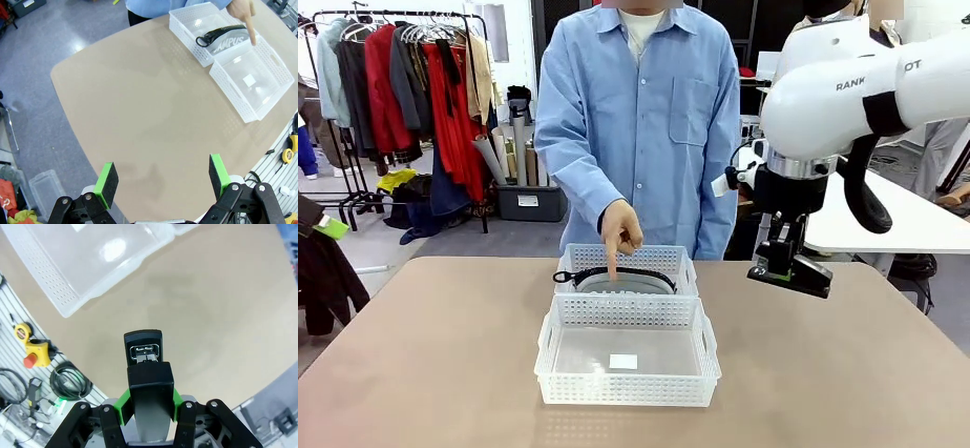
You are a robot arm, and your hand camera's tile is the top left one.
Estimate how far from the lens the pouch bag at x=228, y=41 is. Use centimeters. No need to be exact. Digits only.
50
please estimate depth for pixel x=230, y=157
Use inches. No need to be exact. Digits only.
17
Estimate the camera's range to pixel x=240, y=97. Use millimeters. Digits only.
418
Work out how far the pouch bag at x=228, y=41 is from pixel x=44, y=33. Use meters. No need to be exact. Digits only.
2.04
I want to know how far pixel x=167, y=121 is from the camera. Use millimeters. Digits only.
444
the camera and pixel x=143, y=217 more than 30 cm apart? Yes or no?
Yes
